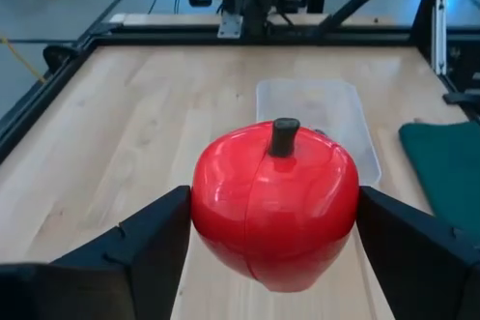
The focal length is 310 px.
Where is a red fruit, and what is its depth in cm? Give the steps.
Location: (276, 189)
Endpoints: (201, 157), (346, 240)
Apparent size = √((346 − 201)² + (240 − 157)²) = 167 px
Actual size ≈ 5.2 cm
Distance from the camera = focal length × actual size ÷ apparent size = 310 × 5.2 ÷ 167 = 9.7 cm
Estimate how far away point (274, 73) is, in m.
0.611
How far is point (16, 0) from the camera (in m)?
3.267
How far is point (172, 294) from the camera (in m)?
0.085
